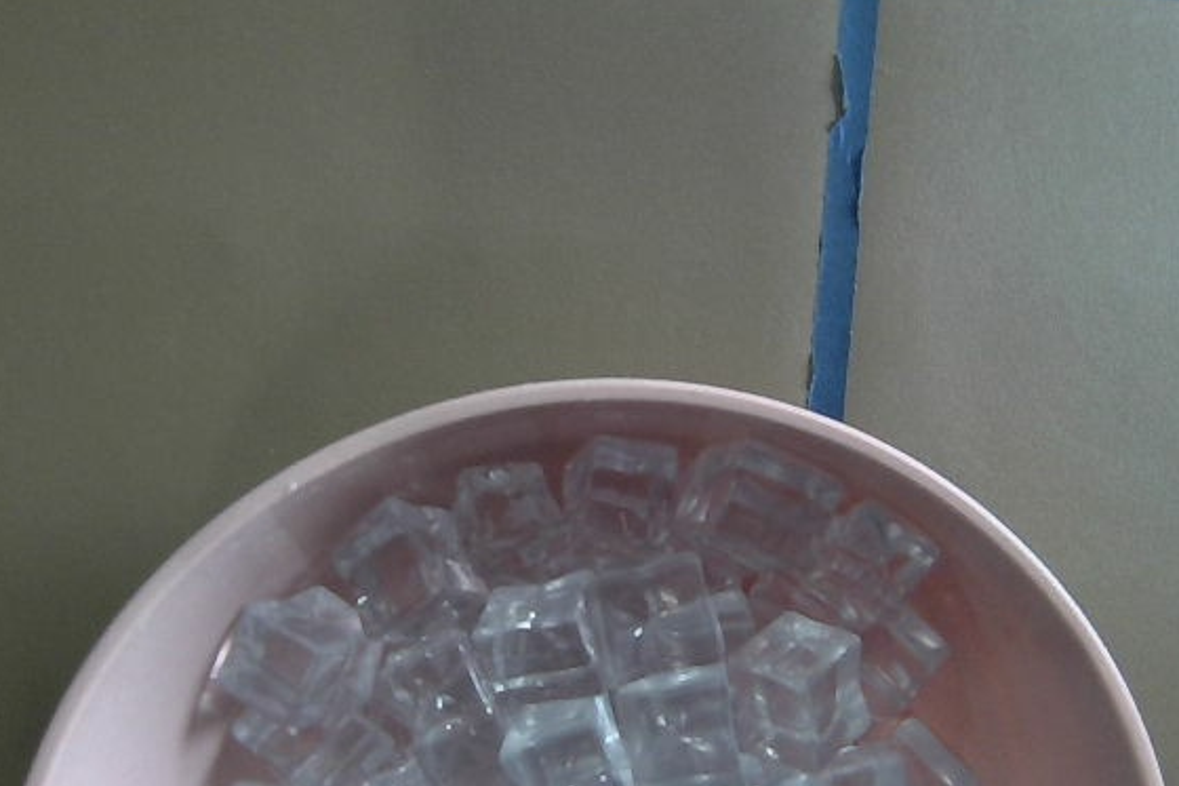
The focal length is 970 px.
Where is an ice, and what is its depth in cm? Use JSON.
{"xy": [792, 675], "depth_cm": 20.4}
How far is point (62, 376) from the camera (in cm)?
24.8
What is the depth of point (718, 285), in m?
0.257
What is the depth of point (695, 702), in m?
0.201
